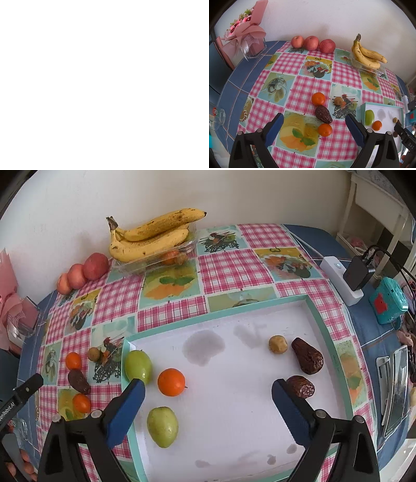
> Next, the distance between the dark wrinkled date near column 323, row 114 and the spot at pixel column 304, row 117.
5.8 cm.
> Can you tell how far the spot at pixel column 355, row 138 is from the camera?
7.2 cm.
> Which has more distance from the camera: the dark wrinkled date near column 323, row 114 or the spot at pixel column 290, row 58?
The spot at pixel column 290, row 58.
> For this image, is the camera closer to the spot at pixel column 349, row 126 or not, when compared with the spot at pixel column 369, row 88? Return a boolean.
True
